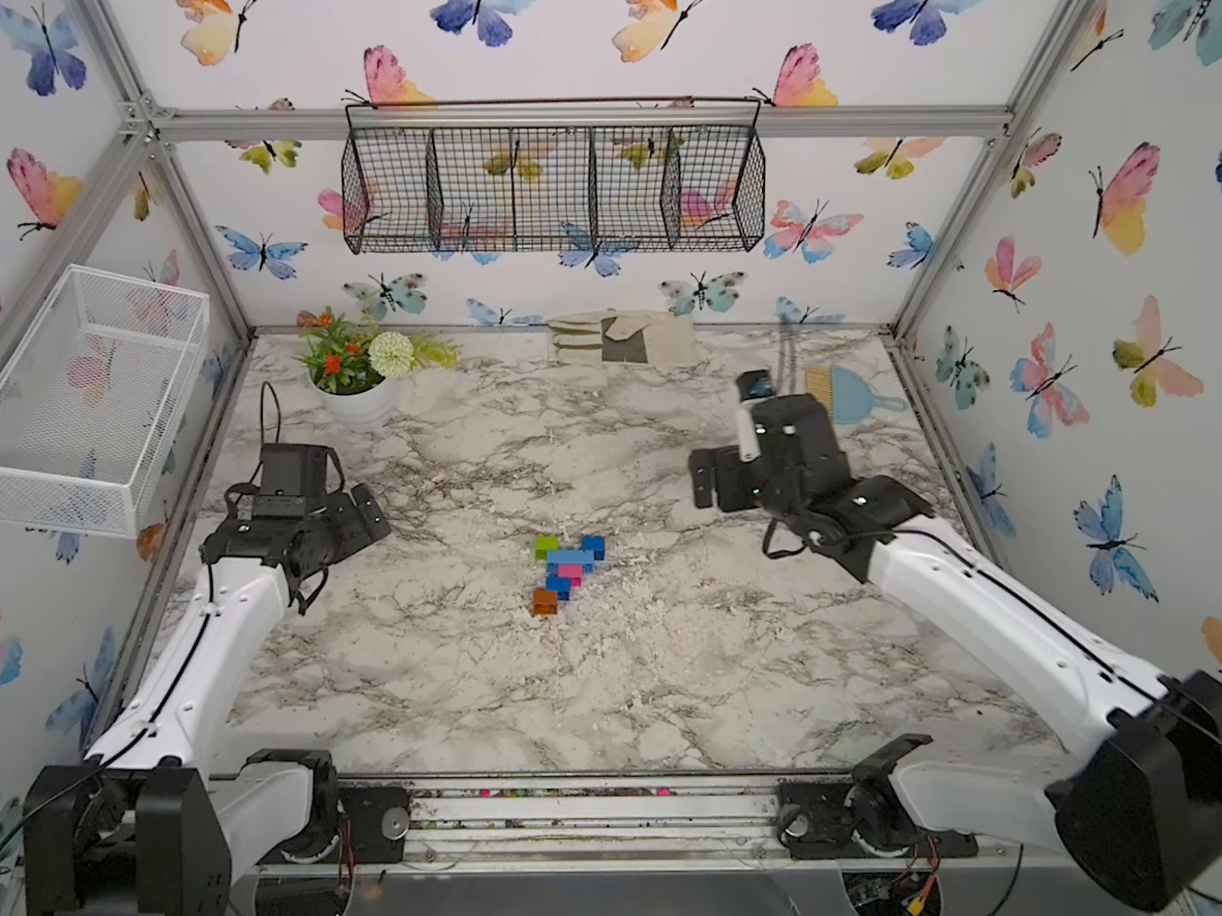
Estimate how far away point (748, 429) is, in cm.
110.3
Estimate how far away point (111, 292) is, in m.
0.78
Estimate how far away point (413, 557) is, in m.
0.96
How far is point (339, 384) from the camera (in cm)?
98.5
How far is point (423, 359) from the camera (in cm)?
103.0
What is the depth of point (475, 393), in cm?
114.7
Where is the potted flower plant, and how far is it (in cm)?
(353, 369), 97.9 cm
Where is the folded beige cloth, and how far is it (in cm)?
(637, 337), 122.2 cm
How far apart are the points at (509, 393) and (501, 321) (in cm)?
17.6
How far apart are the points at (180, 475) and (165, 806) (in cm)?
79.1
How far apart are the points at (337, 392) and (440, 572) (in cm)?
29.0
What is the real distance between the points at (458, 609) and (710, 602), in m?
0.33
